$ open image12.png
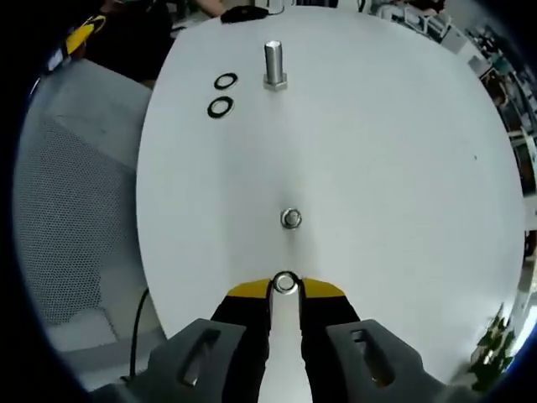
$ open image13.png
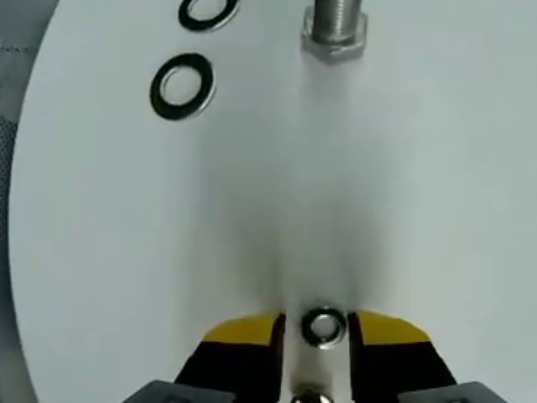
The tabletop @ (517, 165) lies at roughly twelve centimetres from the camera.
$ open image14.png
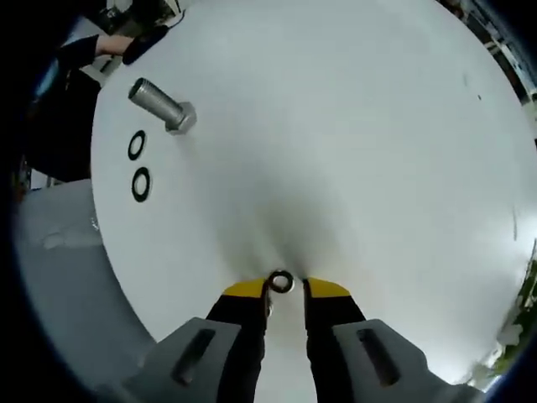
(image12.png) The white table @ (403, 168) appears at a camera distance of eighteen centimetres.
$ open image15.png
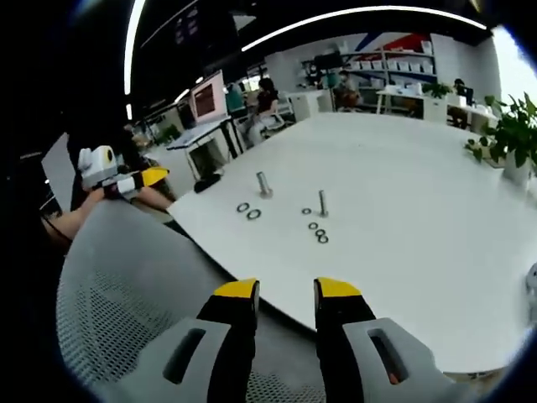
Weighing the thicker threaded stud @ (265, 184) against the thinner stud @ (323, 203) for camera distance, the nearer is the thinner stud.
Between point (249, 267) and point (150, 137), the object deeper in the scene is point (150, 137).
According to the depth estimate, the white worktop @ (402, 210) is thirty centimetres from the camera.
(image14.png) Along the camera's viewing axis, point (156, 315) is fourteen centimetres out.
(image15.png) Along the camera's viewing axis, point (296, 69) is four hundred eighty-seven centimetres out.
